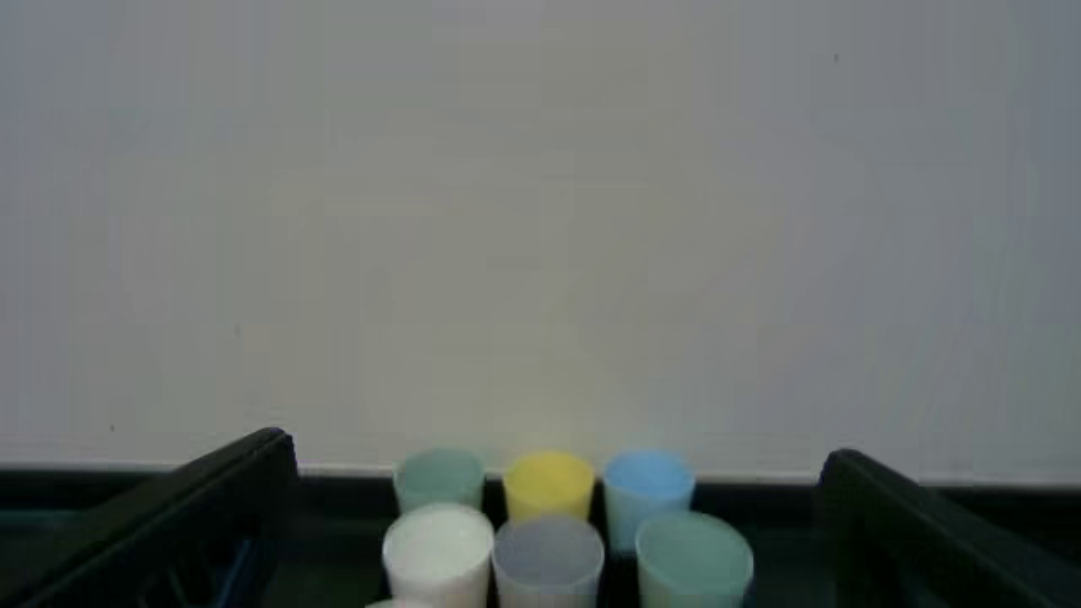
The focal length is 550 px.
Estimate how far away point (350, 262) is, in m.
0.477
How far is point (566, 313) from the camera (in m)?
0.479
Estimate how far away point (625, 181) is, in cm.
45.1
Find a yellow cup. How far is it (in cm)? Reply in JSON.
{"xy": [549, 475], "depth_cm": 47.9}
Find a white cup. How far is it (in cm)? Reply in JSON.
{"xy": [441, 537], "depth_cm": 39.6}
